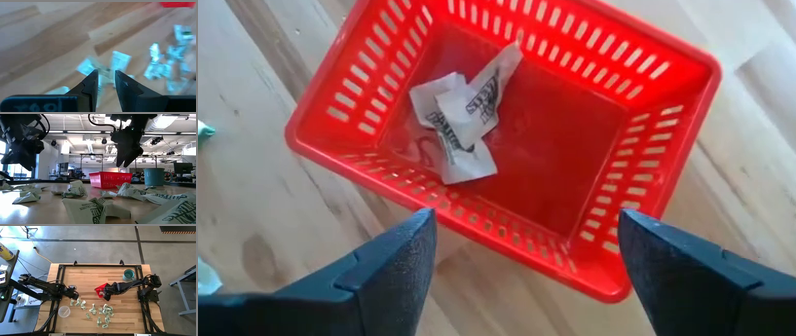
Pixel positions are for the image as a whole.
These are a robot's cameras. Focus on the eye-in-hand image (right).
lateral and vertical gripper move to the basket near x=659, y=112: Right 6.9cm, then up 2.3cm.
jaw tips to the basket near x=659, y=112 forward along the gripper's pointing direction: 6.7cm.
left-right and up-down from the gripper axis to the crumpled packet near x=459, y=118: Left 3.2cm, then up 1.7cm.
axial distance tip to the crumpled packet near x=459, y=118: 8.1cm.
